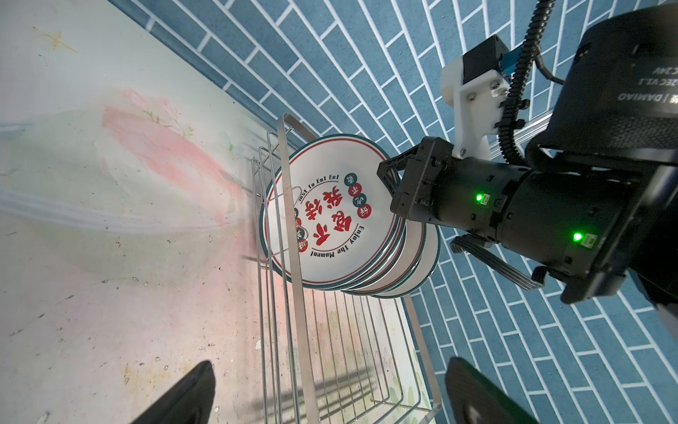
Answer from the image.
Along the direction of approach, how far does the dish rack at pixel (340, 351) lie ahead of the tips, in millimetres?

220

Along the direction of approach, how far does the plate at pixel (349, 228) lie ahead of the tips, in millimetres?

234

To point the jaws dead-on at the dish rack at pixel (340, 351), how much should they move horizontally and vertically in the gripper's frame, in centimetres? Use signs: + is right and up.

[2.1, -26.9]

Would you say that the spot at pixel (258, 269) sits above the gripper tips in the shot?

yes

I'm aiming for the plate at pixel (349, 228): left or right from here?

right

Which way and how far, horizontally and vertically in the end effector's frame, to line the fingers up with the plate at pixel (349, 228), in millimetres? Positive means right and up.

[31, -57]

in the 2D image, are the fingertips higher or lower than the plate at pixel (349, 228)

lower

